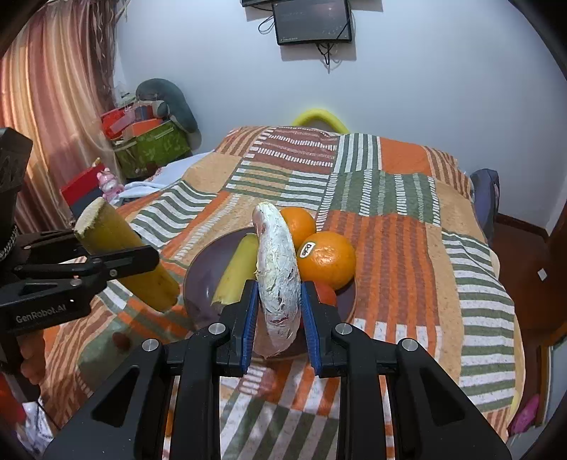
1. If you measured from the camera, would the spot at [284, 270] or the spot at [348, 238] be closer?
spot at [284, 270]
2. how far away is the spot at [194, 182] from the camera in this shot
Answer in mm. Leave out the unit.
437
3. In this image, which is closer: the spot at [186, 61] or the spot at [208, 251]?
spot at [208, 251]
